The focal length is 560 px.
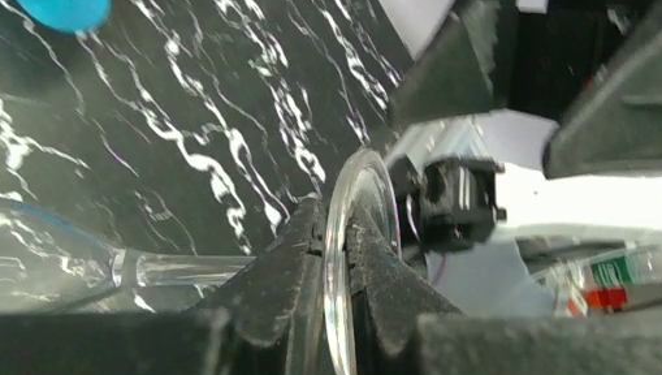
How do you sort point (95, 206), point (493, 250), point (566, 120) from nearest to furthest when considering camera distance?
1. point (566, 120)
2. point (95, 206)
3. point (493, 250)

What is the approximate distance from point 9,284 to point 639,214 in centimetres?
50.4

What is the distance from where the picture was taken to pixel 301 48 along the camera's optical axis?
606 millimetres

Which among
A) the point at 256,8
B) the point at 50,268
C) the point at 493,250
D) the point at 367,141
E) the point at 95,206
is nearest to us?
the point at 50,268

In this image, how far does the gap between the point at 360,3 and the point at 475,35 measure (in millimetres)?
494

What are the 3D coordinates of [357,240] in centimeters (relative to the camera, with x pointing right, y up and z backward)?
(0.5, -1.0, -11.3)

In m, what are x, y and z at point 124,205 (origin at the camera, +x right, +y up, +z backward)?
(-0.155, -0.013, -0.428)

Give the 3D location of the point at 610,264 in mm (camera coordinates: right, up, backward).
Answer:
(425, -117, -849)

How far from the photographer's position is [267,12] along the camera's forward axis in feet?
1.903

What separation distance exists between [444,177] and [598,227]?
146 millimetres

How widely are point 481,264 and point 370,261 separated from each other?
0.706 m

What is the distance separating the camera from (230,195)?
0.500 m

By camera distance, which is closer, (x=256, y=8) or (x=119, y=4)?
(x=119, y=4)

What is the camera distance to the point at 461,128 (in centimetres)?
80.4

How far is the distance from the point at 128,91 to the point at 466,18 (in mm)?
306

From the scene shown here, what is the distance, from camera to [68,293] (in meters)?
0.390

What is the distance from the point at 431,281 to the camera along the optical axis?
2.229 feet

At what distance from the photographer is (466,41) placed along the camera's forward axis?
0.238 metres

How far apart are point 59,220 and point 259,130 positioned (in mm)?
203

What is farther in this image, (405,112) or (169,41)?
(169,41)

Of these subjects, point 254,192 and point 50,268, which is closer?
point 50,268

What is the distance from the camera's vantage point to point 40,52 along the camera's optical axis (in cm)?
40.4

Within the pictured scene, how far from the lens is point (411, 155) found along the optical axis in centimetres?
70.2
